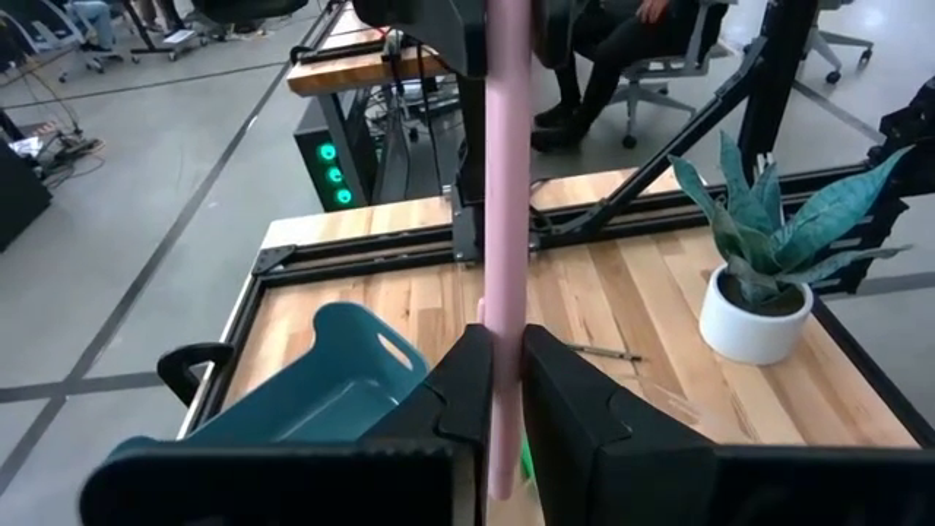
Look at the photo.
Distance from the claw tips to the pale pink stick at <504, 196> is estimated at 3.7 cm.
